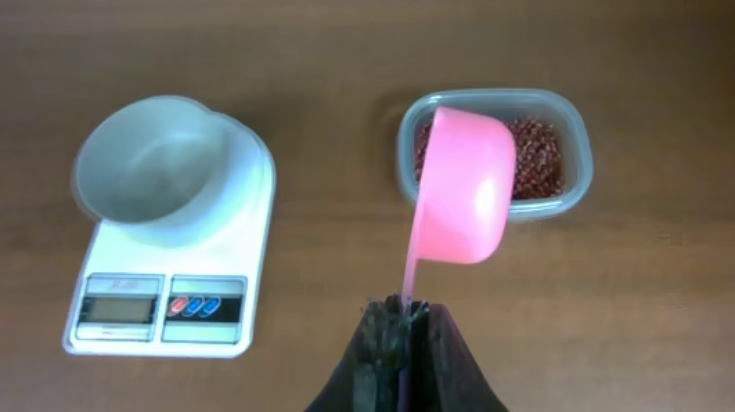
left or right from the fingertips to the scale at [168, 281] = left
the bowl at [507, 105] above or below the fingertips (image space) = above
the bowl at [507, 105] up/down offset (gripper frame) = down 5 cm
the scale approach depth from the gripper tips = 24 cm
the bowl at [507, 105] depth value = 42 cm
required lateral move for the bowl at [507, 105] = right
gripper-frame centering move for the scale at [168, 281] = left 22 cm, down 18 cm
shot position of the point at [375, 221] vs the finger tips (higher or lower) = higher
